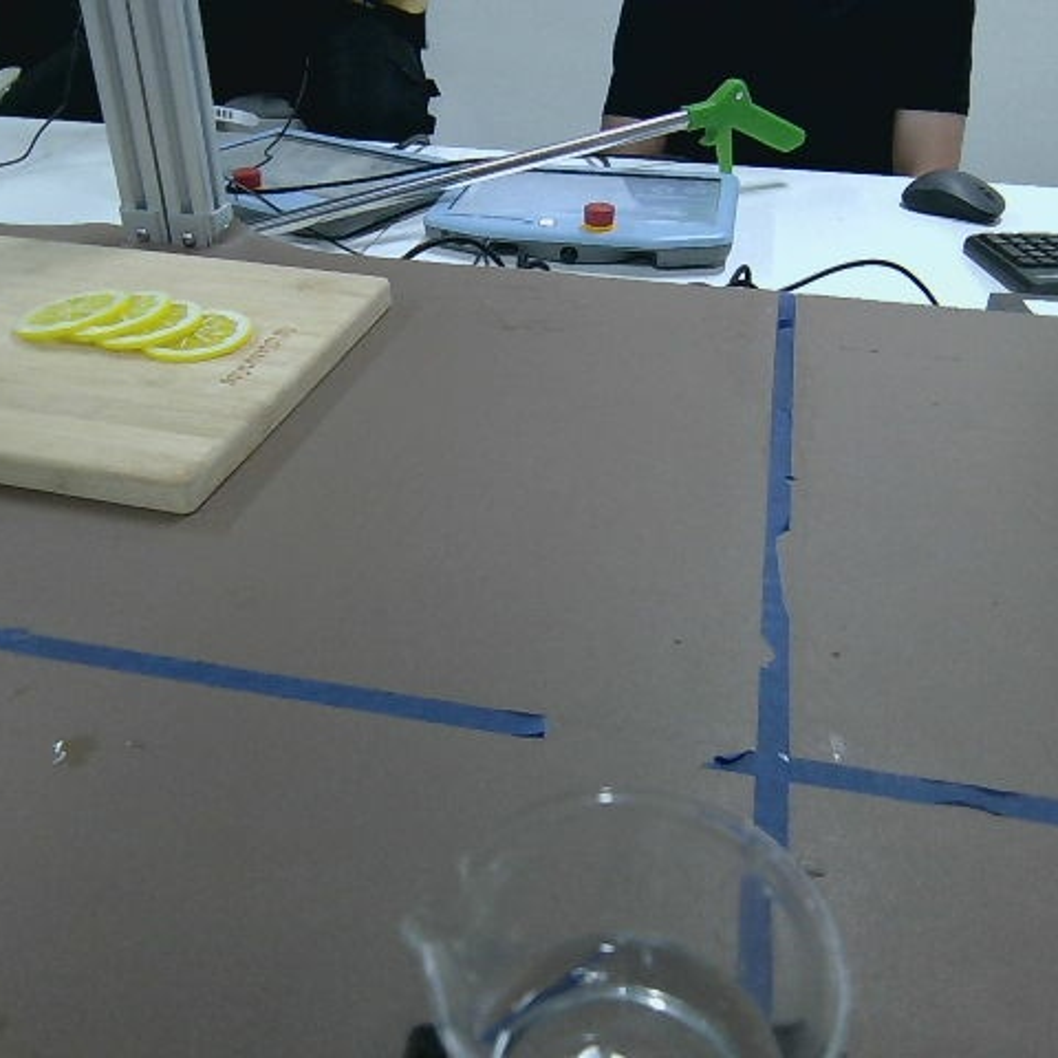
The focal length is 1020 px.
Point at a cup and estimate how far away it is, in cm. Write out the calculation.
Position in the image: (629, 924)
Edge pixels: (404, 922), (832, 922)
Apparent size = 832 − 404 = 428 px
Actual size ≈ 11.2 cm
Distance = focal length × actual size ÷ apparent size = 1020 × 11.2 ÷ 428 = 26.7 cm
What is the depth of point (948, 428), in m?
0.497
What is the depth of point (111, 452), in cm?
42.9
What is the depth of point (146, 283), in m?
0.586
